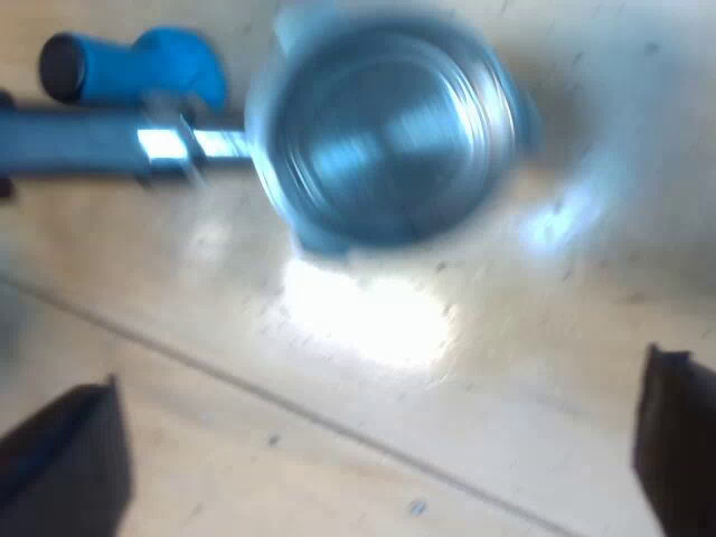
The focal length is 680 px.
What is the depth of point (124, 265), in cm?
32.6
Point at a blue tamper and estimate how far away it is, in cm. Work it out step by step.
Position in the image: (134, 65)
Endpoints: (39, 61), (222, 69)
Size in the image = √((222 - 39)² + (69 - 61)²) = 183 px
Real size ≈ 7.2 cm
Distance = focal length × real size / size in the image = 680 × 7.2 / 183 = 26.8 cm
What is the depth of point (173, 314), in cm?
31.9
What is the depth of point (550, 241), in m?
0.26
